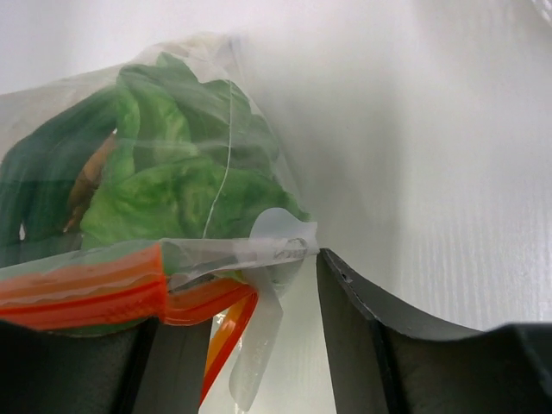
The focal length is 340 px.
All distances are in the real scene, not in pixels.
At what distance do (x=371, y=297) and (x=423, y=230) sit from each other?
0.105m

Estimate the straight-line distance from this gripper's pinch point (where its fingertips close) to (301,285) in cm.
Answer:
7.2

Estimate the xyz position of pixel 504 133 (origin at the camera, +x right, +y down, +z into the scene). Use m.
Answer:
(0.113, -0.038, 0.165)

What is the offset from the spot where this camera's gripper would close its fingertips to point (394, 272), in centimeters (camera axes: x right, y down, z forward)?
(6.9, 1.5, 3.8)

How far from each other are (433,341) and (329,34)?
0.212 meters

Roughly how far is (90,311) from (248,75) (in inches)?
7.89

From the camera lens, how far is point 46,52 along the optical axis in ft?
1.223

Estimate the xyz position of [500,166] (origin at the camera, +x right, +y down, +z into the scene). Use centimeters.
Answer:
(11.1, -2.1, 16.5)

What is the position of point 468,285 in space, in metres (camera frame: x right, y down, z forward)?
(0.097, 0.038, 0.169)

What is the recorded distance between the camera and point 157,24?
0.944 feet

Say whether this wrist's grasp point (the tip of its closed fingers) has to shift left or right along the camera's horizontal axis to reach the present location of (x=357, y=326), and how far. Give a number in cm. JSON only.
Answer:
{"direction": "right", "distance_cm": 2.3}

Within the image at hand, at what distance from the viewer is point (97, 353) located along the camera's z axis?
0.045m

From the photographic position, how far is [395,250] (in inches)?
7.36

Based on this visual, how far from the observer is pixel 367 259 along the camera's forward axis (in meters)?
0.194

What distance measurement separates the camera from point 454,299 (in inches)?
6.76

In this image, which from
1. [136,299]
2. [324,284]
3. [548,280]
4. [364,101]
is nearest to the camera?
[136,299]

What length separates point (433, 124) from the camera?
18.0 cm

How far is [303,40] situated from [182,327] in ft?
0.652

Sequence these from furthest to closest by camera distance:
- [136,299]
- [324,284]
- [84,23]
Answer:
[84,23], [324,284], [136,299]

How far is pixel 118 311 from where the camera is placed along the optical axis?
0.078m

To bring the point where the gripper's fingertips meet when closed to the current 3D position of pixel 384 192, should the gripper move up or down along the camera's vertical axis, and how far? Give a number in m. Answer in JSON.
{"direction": "up", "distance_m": 0.030}

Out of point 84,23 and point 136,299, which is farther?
point 84,23

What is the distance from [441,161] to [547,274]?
0.233 ft

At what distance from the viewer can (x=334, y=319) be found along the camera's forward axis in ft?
0.356

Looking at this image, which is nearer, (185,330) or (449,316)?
(185,330)

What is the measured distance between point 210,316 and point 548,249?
0.506ft

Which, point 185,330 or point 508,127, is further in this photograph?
point 508,127
